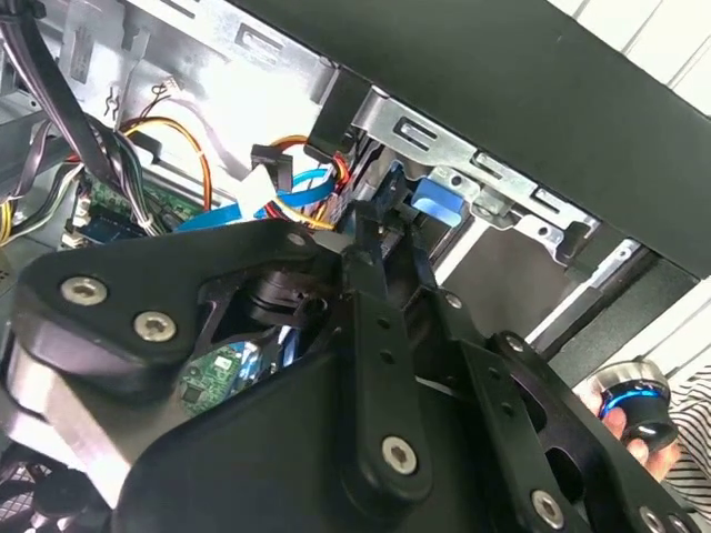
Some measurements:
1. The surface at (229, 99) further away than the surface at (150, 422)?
yep
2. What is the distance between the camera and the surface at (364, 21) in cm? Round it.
10 cm or so.
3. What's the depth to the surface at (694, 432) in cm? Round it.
Maybe 65 cm.
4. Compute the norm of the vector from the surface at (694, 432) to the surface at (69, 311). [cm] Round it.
Straight line: 84 cm.
